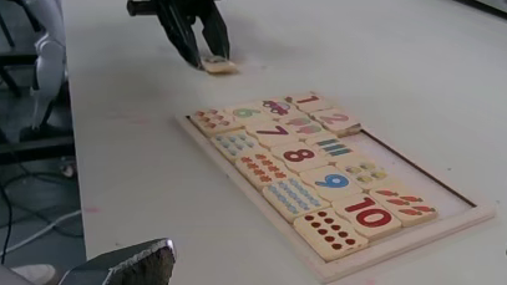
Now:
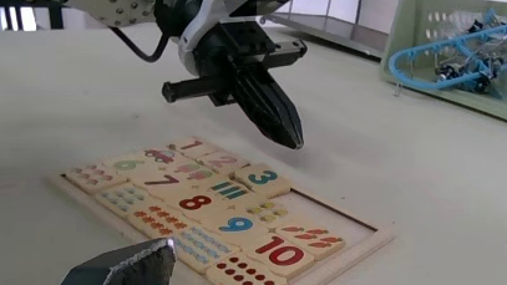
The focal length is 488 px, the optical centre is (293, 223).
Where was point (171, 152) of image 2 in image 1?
[287, 104]
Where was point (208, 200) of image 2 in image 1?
[311, 155]
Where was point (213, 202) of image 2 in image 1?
[316, 157]
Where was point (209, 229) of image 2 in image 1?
[306, 182]
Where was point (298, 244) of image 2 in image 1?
[388, 208]
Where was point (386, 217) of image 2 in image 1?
[490, 194]
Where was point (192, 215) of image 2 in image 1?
[293, 167]
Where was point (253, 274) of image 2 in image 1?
[337, 230]
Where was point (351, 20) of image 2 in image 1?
out of view
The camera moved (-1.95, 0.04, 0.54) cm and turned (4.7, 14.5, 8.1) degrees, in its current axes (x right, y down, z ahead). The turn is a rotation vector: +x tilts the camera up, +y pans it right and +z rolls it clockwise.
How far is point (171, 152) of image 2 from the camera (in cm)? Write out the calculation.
Same point in image 1: (287, 104)
Lens distortion: small
Without the rotation = (287, 104) rotated by (-4.7, -14.5, -8.1) degrees = (147, 153)
Shift in x = 147 - 171 = -24 px
Pixels from centre = 147 - 293 = -146 px
Depth = (focal length · move right - pixels from centre · move ahead) / shift = (488 · (-1.95) - (-146) · 0.54) / (-24) = (-951.6 - (-78.84)) / (-24) = -872.76 / (-24) = 36.4 cm
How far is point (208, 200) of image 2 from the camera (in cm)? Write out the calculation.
Same point in image 1: (311, 155)
Lens distortion: small
Without the rotation = (311, 155) rotated by (-4.7, -14.5, -8.1) degrees = (179, 201)
Shift in x = 179 - 208 = -29 px
Pixels from centre = 179 - 293 = -114 px
Depth = (focal length · move right - pixels from centre · move ahead) / shift = (488 · (-1.95) - (-114) · 0.54) / (-29) = (-951.6 - (-61.56)) / (-29) = -890.04 / (-29) = 30.7 cm
